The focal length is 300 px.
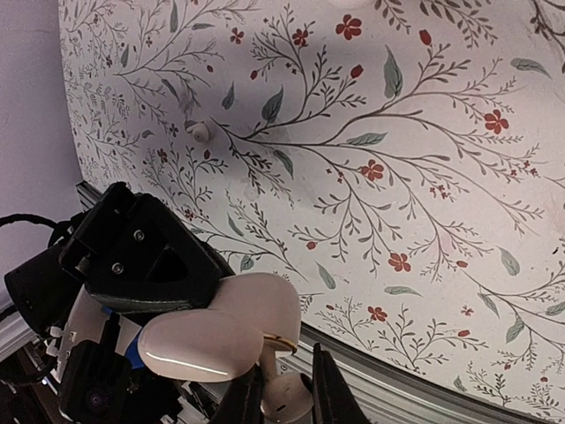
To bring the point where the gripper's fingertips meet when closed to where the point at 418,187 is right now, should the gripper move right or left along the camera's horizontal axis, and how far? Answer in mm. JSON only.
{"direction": "right", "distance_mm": 87}

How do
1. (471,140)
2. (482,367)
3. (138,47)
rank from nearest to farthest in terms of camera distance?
(471,140) → (482,367) → (138,47)

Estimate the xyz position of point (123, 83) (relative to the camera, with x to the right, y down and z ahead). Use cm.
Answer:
(-20.4, -16.1, 32.3)

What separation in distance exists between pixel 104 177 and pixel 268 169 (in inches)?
15.14

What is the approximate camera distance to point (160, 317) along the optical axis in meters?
0.094

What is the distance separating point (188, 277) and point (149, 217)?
0.173ft

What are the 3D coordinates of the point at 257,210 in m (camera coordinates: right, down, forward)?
(-0.024, 0.000, 0.279)

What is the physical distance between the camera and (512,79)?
12.1cm

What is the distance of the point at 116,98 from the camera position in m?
0.346

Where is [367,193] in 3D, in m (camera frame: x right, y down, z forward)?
(0.059, -0.012, 0.207)

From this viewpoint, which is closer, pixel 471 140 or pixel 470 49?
pixel 470 49

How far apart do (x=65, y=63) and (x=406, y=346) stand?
2.225ft

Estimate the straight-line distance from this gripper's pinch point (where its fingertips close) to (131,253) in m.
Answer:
0.099

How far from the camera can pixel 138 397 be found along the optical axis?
7.587 feet

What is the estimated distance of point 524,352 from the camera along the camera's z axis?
17.4 centimetres

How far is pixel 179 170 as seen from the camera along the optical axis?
1.062 feet

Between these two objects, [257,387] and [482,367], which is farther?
[482,367]

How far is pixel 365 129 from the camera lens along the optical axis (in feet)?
0.613

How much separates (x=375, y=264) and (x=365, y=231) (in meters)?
0.030

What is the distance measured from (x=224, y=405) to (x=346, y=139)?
0.176m

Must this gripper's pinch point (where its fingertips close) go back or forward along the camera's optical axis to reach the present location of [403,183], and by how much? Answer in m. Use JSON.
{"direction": "forward", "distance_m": 0.095}

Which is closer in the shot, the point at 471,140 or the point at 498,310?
the point at 471,140

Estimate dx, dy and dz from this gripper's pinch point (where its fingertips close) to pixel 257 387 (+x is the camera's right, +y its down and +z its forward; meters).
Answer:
(-0.008, -0.005, -0.023)

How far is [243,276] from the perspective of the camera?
0.380 ft

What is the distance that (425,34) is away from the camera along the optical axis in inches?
5.45

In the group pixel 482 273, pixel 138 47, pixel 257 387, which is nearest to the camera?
pixel 257 387

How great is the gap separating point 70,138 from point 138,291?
63.6cm
